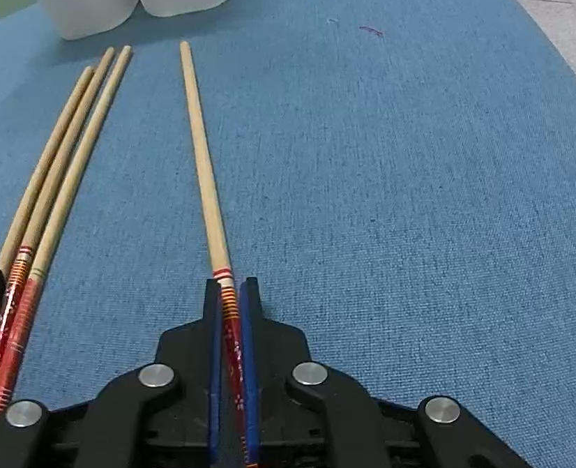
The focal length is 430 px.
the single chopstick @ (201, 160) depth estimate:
16.4 centimeters.
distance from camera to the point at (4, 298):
13.8 centimeters.
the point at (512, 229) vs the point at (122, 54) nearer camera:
The point at (512, 229).
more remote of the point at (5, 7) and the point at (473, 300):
The point at (5, 7).
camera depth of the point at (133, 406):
6.8 centimeters.
